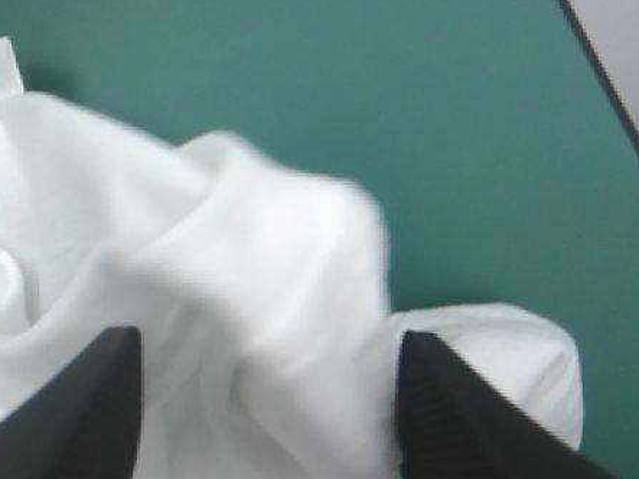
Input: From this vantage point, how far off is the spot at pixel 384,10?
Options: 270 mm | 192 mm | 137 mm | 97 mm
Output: 192 mm
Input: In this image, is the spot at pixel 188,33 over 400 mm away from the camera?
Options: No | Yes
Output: No
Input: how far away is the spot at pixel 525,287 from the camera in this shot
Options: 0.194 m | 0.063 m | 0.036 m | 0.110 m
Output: 0.194 m
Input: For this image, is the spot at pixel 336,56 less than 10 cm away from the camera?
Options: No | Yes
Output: No
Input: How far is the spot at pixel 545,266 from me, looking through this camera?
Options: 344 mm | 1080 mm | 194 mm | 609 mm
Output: 194 mm
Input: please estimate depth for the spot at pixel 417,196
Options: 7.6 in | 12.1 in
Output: 7.6 in
